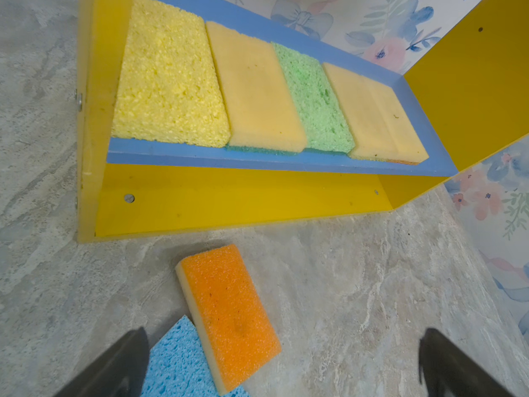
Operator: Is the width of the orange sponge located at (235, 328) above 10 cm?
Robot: No
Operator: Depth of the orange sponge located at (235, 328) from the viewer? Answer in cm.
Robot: 27.2 cm
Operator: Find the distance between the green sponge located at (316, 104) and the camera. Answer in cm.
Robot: 28.2 cm
